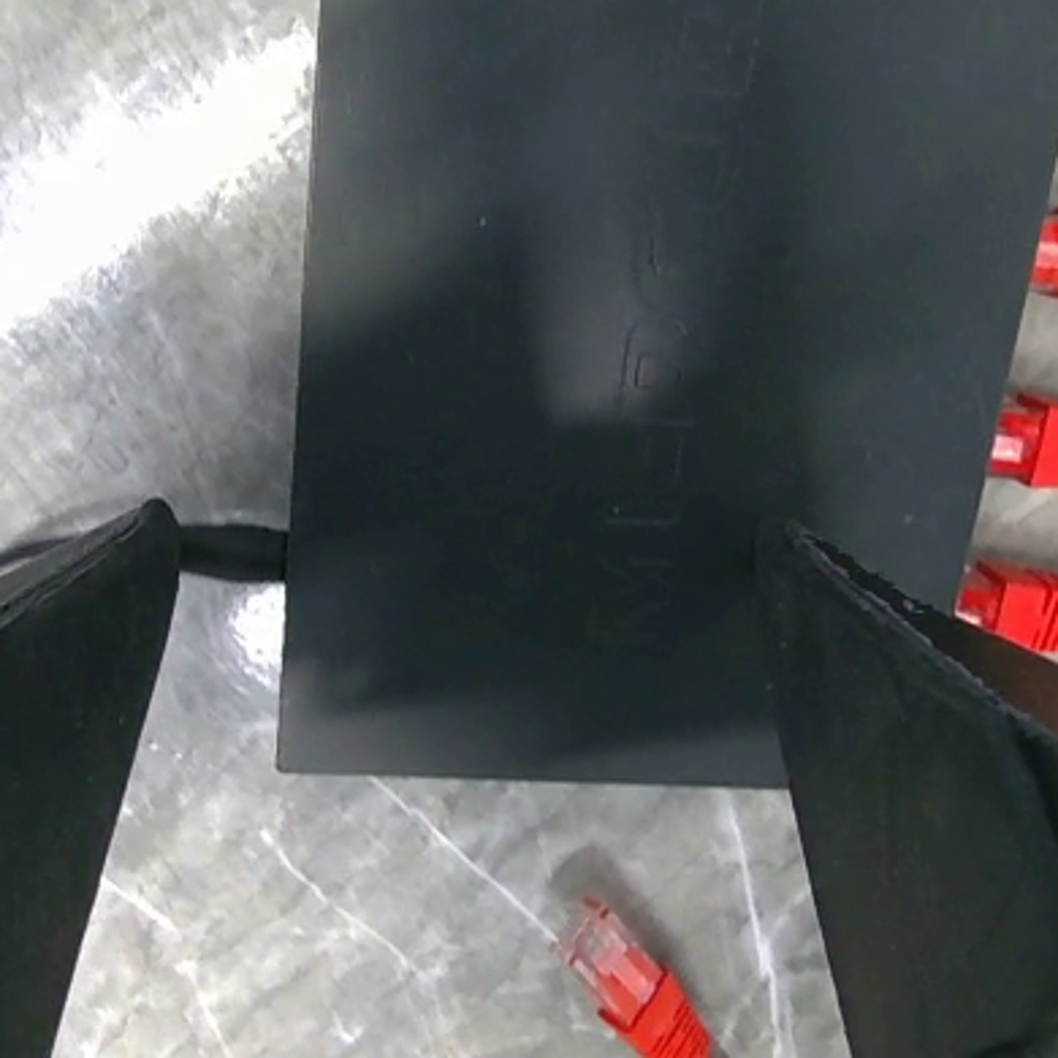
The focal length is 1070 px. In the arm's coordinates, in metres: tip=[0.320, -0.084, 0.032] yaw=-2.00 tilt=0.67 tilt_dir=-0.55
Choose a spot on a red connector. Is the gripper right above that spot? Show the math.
Red connector: pixel (644, 1002)
Going straight down, the gripper lands at: (461, 539)
Error right in the image ≈ 0.033 m
Error up in the image ≈ -0.094 m
Image right, in the arm's axes = (cos(yaw), sin(yaw)) = (cos(-2.00), sin(-2.00)) = (-0.416, -0.909)
Image up, in the arm's axes = (-sin(yaw), cos(yaw)) = (0.909, -0.416)
Move = error right * image right + error up * image up = 0.033 * (-0.416, -0.909) + (-0.094) * (0.909, -0.416) = (-0.099, 0.009) m
Target = tip + move = (0.320, -0.084) + (-0.099, 0.009) = (0.221, -0.075) m
Distance to move = sqrt((-0.099)^2 + 0.009^2) = 0.099 m
Lined up (within 0.02 m)? 0.099 >= 0.02, so no
